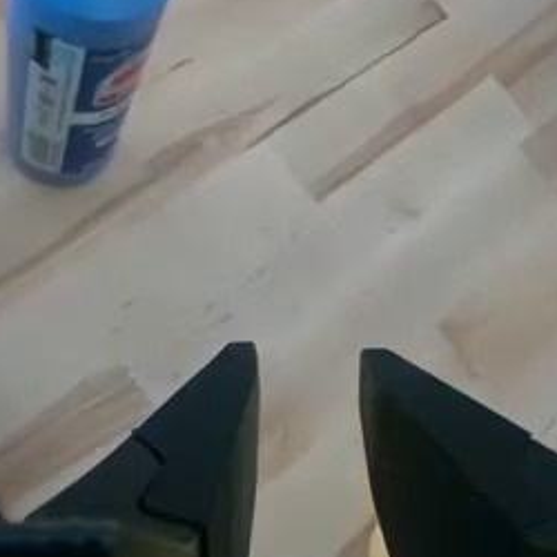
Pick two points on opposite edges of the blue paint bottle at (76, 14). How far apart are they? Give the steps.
Actual size ≈ 5.0 cm
Opposite edges: (7, 14), (161, 14)
Size in pixels = 161 - 7 = 154 px
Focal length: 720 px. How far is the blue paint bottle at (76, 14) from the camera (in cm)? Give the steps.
Distance from the camera = focal length · actual size / size in pixels = 720 · 5.0 / 154 = 23.4 cm
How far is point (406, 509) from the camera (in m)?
0.085
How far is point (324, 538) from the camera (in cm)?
32.2
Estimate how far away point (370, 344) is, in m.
0.357
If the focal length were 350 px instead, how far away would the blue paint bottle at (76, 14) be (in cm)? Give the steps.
Distance from the camera = focal length · actual size / size in pixels = 350 · 5.0 / 154 = 11.4 cm
